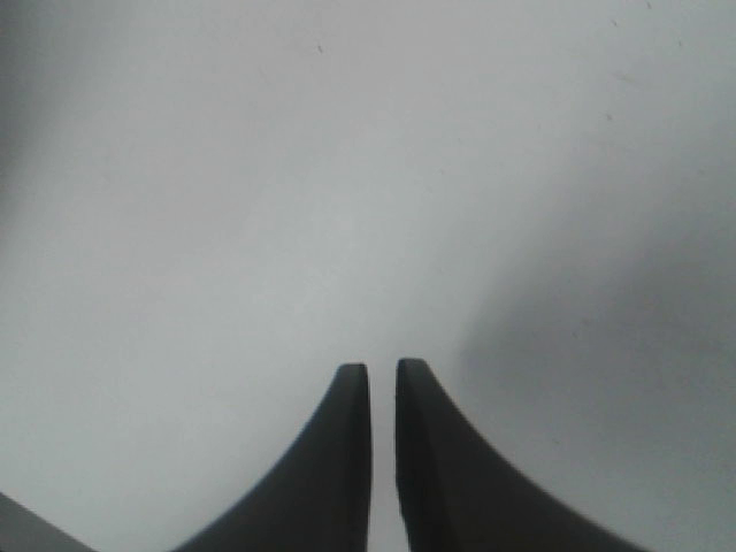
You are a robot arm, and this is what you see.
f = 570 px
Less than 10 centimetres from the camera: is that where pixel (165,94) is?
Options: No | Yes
No
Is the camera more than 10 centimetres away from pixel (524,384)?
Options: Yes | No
Yes
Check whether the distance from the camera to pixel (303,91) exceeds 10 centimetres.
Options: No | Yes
Yes
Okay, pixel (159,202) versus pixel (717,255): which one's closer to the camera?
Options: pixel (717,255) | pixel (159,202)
pixel (717,255)
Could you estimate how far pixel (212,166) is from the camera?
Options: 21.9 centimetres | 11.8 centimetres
21.9 centimetres
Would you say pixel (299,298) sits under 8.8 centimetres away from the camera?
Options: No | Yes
No
